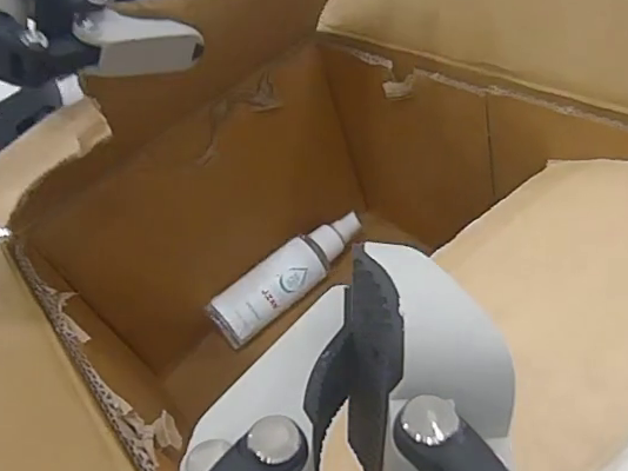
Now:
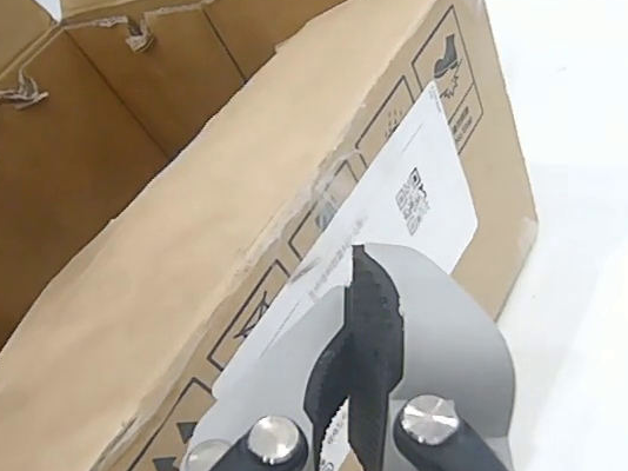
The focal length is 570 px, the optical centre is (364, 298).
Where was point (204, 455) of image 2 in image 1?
on the gripper
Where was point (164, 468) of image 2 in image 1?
out of view
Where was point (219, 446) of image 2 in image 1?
on the gripper
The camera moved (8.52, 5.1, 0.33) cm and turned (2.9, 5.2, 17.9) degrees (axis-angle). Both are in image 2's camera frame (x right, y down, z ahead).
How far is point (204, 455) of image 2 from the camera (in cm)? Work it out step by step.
In image 1: it moves with the camera, so can't triangulate
Depth ≈ 8.5 cm
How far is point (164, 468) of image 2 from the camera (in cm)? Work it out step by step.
In image 1: out of view, so can't triangulate
Depth ≈ 14.2 cm
